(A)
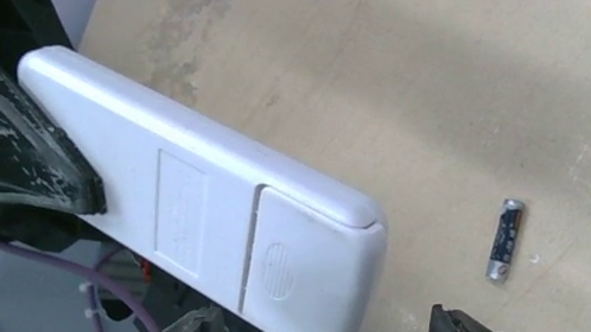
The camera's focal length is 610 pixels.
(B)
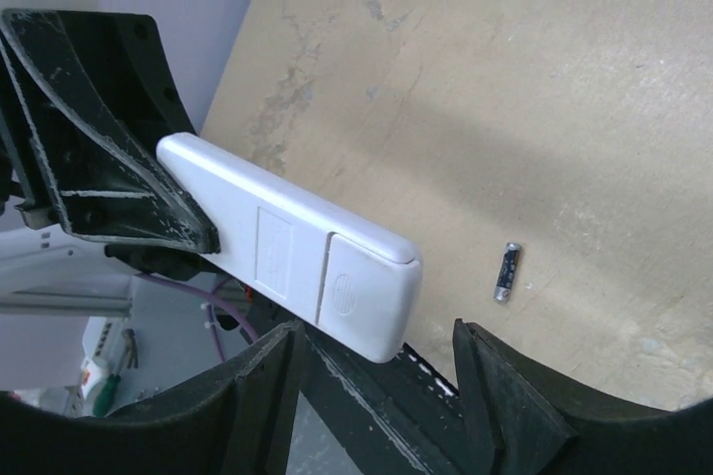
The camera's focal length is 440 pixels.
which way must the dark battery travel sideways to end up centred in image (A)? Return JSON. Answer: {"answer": "left"}
